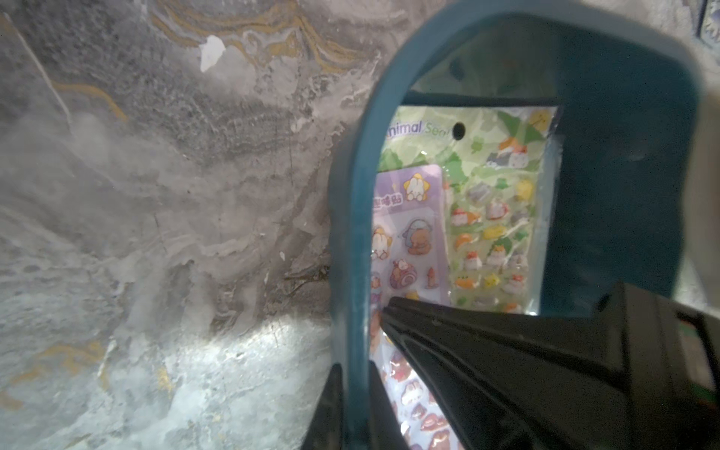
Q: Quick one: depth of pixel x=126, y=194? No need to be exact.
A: It's 9 centimetres away.
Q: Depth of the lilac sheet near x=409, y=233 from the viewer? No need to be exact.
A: Around 13 centimetres.
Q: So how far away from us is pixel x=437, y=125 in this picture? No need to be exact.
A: About 12 centimetres from the camera.
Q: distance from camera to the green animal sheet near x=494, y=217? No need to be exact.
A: The camera is 14 centimetres from the green animal sheet near x=494, y=217.
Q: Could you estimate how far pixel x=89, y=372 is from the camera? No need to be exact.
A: About 10 centimetres.
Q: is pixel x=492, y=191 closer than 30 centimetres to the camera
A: yes
